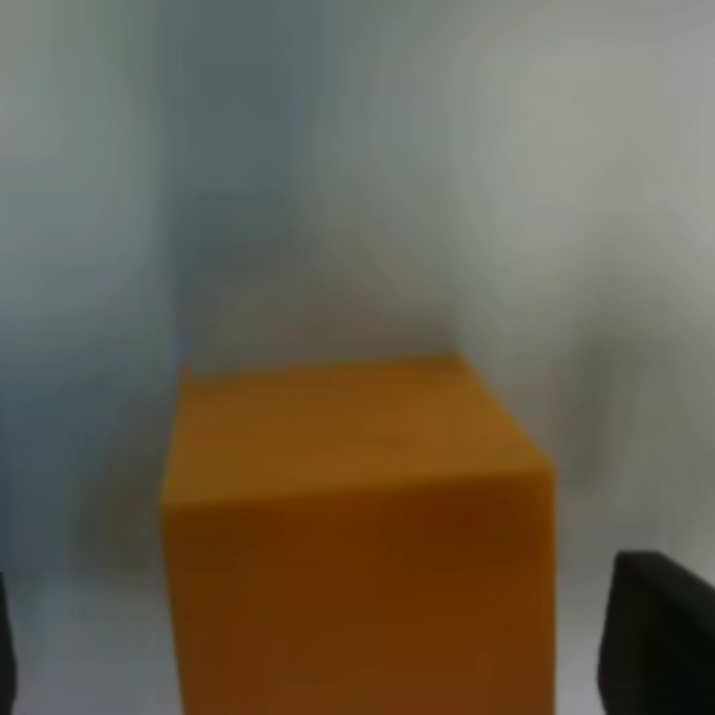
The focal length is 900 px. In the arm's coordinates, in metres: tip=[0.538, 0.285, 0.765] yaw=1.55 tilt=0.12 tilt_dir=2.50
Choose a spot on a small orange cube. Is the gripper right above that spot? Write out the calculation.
Small orange cube: pixel (355, 522)
Where the gripper would land: (319, 583)
Offset right in the image ≈ 0.001 m
Offset up in the image ≈ 0.023 m
Image right, in the arm's axes = (cos(yaw), sin(yaw)) = (cos(1.55), sin(1.55)) = (0.021, 1.000)
Image up, in the arm's axes = (-sin(yaw), cos(yaw)) = (-1.000, 0.021)
Move = offset right × image right + offset up × image up = 0.001 × (0.021, 1.000) + 0.023 × (-1.000, 0.021) = (-0.023, 0.001) m
Target = tip + move = (0.538, 0.285) + (-0.023, 0.001) = (0.515, 0.286) m
Distance to move = √((-0.023)² + 0.001²) = 0.023 m
Lined up (within 0.02 m)? 0.023 ≥ 0.02, so no
